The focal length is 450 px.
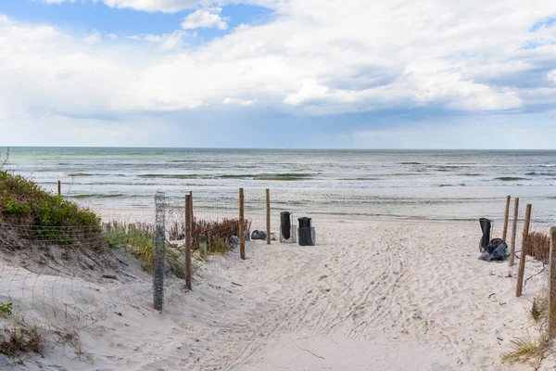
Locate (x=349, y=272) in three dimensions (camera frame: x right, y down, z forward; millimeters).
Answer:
(1507, 1818, 9359)

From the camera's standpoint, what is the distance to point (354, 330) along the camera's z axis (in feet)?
20.7

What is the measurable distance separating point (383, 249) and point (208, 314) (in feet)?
20.6

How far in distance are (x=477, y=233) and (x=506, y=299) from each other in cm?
737

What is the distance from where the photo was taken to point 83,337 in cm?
469

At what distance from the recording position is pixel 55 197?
7039mm

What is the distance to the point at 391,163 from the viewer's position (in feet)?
223

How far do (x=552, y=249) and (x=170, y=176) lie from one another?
38.1 m

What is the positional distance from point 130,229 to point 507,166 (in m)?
62.7

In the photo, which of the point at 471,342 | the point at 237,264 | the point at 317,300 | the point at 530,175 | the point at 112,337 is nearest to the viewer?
the point at 112,337

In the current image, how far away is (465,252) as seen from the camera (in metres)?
11.5

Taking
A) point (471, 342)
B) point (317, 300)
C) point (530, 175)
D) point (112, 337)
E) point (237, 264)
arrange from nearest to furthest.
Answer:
point (112, 337)
point (471, 342)
point (317, 300)
point (237, 264)
point (530, 175)

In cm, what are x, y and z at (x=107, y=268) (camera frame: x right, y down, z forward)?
(-259, 126, 677)

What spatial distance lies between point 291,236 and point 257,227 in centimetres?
288

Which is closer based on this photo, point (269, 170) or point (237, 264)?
point (237, 264)

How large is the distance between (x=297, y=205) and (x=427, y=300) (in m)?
15.0

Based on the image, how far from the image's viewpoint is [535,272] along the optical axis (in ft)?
29.4

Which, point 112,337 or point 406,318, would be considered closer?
point 112,337

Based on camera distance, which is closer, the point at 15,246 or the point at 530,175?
the point at 15,246

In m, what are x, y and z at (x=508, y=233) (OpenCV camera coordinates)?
(7.22, 1.50, 13.98)

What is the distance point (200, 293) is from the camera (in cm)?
721

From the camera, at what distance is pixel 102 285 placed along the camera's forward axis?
6.13 meters

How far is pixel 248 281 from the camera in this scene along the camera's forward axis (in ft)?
27.9
